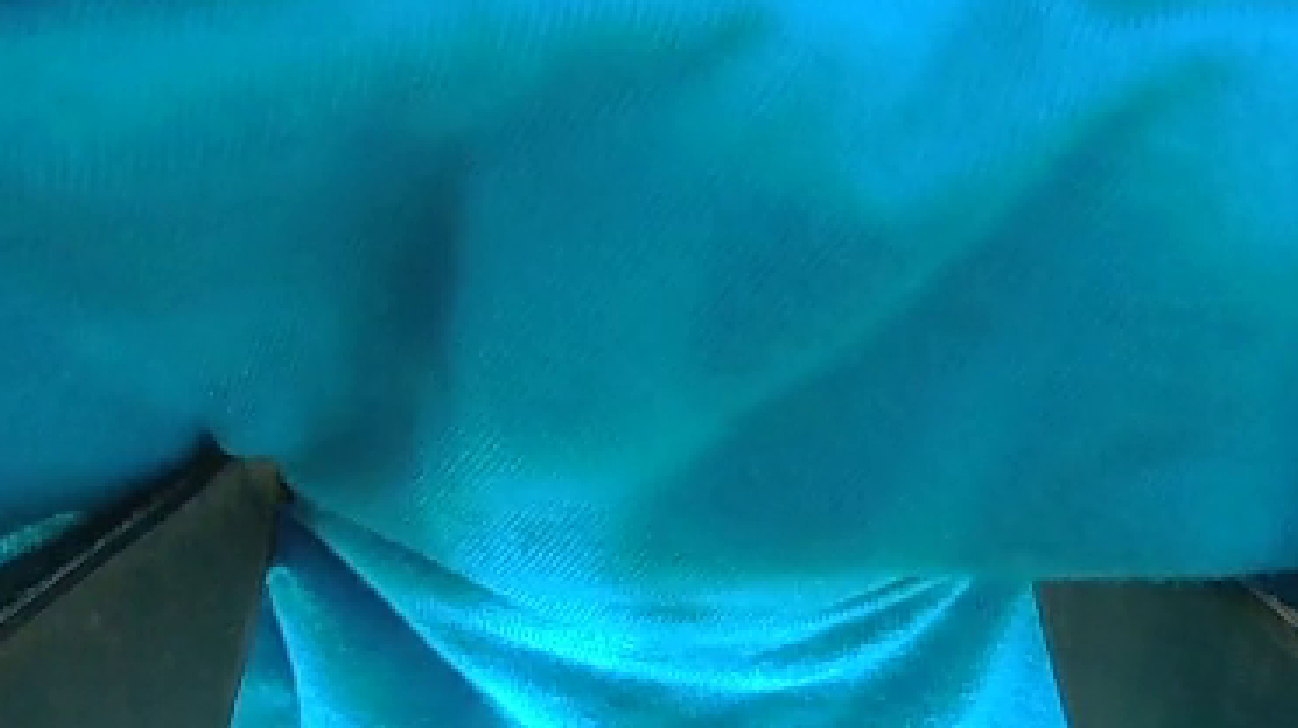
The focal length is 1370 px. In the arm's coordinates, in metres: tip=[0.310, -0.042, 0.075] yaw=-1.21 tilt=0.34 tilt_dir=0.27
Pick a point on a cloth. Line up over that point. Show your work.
Cloth: pixel (837, 43)
Going straight down, the gripper lands at: (637, 480)
Gap right in the image ≈ 0.013 m
Gap up in the image ≈ 0.061 m
Image right, in the arm's axes = (cos(yaw), sin(yaw)) = (cos(-1.21), sin(-1.21)) = (0.353, -0.936)
Image up, in the arm's axes = (-sin(yaw), cos(yaw)) = (0.936, 0.353)
Move = gap right × image right + gap up × image up = 0.013 × (0.353, -0.936) + 0.061 × (0.936, 0.353) = (0.062, 0.009) m
Target = tip + move = (0.310, -0.042) + (0.062, 0.009) = (0.372, -0.033) m
Length of the move = √(0.062² + 0.009²) = 0.063 m
Lined up before moving (within 0.02 m)? 0.063 ≥ 0.02, so no
